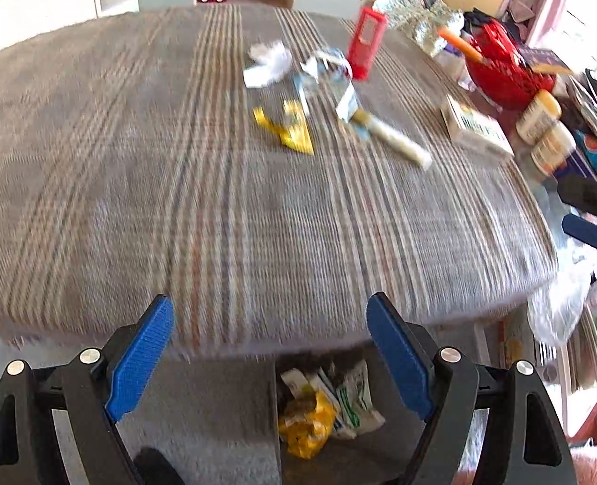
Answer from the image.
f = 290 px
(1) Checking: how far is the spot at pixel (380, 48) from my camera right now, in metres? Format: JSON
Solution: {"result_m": 0.385}
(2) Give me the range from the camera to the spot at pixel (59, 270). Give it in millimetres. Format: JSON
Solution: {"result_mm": 139}
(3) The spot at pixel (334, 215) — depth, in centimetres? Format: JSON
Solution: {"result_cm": 20.3}
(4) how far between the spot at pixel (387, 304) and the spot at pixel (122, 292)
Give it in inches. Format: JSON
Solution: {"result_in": 5.6}
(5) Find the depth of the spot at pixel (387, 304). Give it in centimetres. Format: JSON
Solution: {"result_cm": 10.7}
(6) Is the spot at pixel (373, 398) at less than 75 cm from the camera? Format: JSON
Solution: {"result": true}
